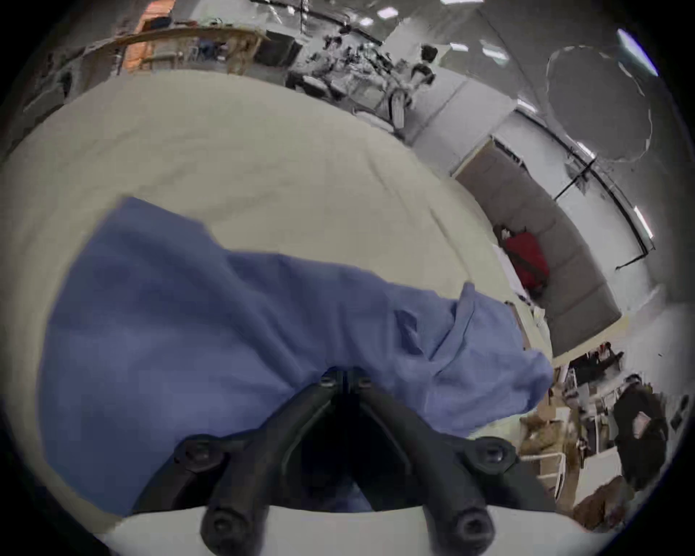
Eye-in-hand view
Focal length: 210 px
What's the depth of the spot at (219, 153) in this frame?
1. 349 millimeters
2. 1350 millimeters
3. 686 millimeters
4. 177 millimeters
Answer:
4.
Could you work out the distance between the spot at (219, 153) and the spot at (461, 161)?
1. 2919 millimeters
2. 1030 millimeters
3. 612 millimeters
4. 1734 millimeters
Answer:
1.
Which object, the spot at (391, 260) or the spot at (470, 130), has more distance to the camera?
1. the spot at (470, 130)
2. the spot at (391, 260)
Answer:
1.
